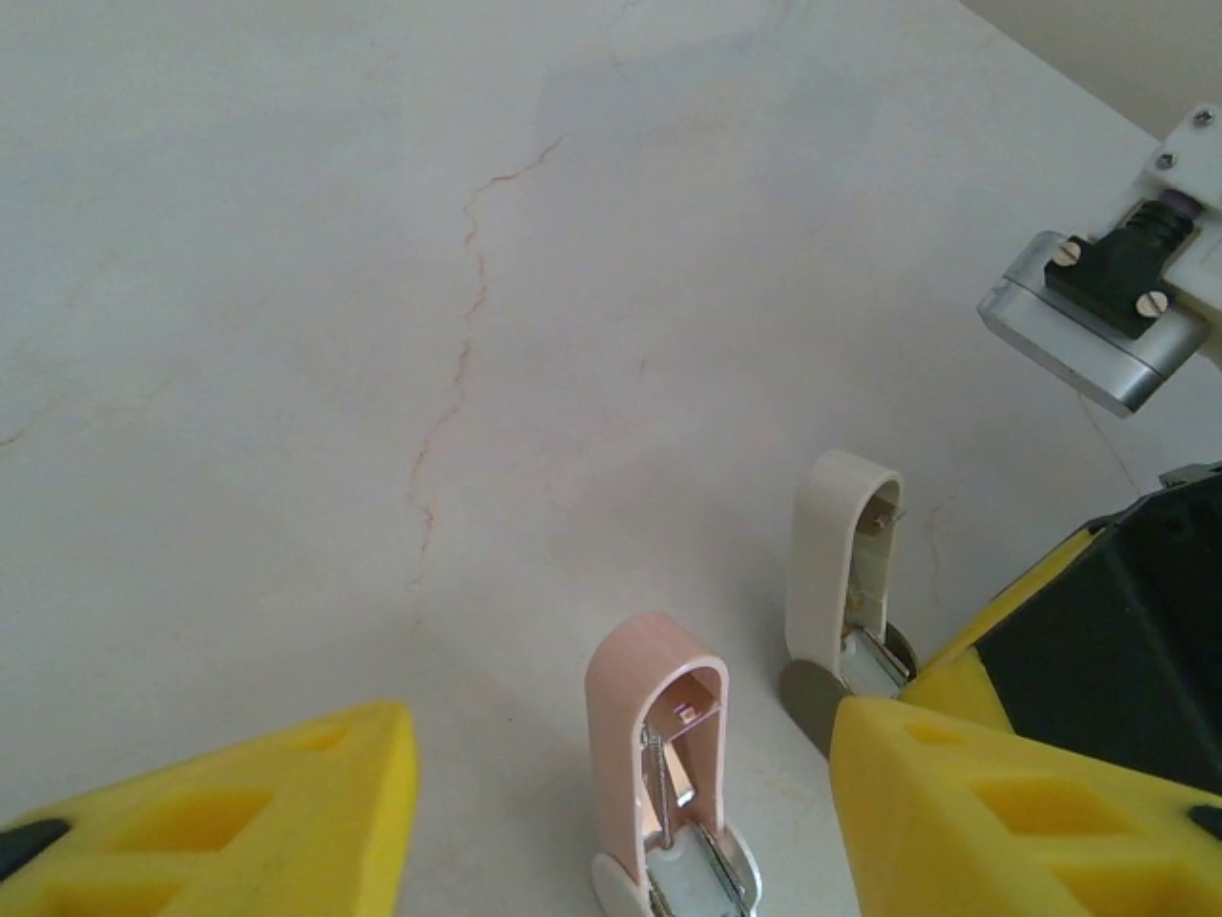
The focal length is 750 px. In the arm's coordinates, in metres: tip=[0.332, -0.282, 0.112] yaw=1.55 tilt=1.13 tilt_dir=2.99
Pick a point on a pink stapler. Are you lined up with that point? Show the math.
Pink stapler: at (657, 755)
Going straight down, the gripper lands at: (519, 868)
Offset right in the image ≈ 0.020 m
Offset up in the image ≈ 0.012 m
Image right, in the arm's axes = (cos(yaw), sin(yaw)) = (cos(1.55), sin(1.55)) = (0.021, 1.000)
Image up, in the arm's axes = (-sin(yaw), cos(yaw)) = (-1.000, 0.021)
Move = offset right · image right + offset up · image up = 0.020 · (0.021, 1.000) + 0.012 · (-1.000, 0.021) = (-0.012, 0.020) m
Goal = tip + move = (0.332, -0.282) + (-0.012, 0.020) = (0.320, -0.262) m
Length of the move = √((-0.012)² + 0.020²) = 0.023 m
Lined up (within 0.02 m)? 0.023 ≥ 0.02, so no
